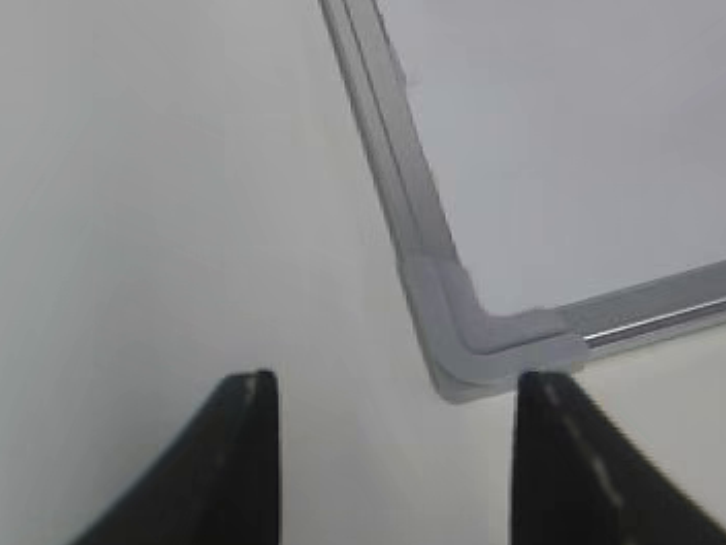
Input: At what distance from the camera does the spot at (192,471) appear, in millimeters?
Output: About 94 mm.
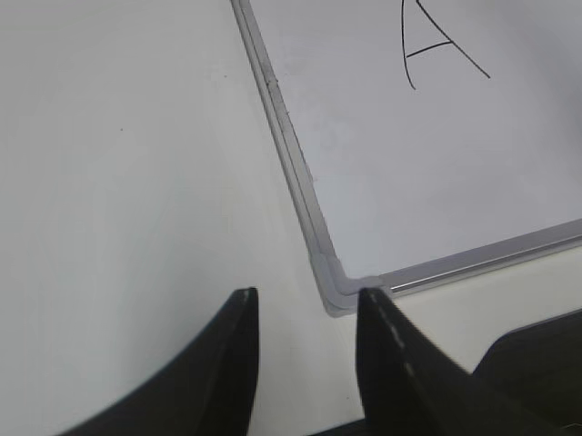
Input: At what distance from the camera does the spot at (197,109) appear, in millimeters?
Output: About 440 mm.
